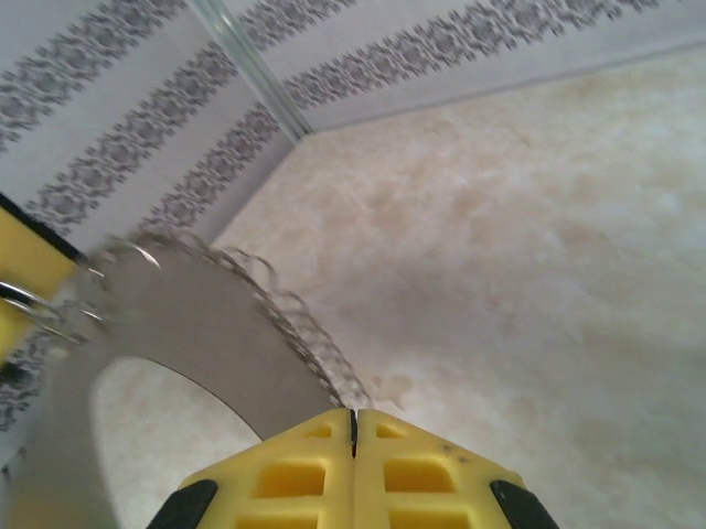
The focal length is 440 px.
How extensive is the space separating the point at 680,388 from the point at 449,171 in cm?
33.6

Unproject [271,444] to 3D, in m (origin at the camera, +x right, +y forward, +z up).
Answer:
(-0.014, 0.075, -0.030)

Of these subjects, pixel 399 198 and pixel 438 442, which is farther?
pixel 399 198

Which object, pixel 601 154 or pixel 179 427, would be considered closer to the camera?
pixel 601 154

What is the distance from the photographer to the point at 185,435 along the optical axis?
0.457 metres

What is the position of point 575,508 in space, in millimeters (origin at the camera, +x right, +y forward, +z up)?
(120, 232, -130)

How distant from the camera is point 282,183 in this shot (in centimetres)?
78.9

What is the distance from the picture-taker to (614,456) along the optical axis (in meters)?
0.238

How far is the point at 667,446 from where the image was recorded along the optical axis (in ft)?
0.749

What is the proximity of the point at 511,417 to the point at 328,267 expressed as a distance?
291 mm

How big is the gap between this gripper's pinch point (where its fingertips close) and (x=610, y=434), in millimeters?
220

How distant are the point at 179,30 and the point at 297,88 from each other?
22.7 cm

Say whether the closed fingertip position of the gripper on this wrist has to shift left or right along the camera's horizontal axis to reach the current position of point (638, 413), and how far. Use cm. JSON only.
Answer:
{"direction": "right", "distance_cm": 16.2}

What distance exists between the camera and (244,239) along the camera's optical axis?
2.349 ft

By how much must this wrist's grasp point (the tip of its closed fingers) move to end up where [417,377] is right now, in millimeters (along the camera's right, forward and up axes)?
(51, 252, -51)

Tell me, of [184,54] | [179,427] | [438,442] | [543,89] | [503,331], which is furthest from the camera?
[184,54]

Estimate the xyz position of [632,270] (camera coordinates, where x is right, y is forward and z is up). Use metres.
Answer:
(0.198, 0.305, -0.001)

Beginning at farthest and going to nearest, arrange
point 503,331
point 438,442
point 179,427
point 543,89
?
point 543,89
point 179,427
point 503,331
point 438,442

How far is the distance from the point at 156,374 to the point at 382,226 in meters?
0.359

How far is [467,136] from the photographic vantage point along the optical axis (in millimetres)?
546

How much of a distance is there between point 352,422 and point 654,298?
283mm

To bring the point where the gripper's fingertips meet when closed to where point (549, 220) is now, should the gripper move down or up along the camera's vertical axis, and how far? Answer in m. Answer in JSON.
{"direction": "up", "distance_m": 0.078}

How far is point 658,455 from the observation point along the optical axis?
0.228 metres

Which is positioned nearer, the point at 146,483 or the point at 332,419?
the point at 332,419

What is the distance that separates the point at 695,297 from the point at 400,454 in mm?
288

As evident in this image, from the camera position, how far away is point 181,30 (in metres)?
0.756

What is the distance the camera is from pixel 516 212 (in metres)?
0.408
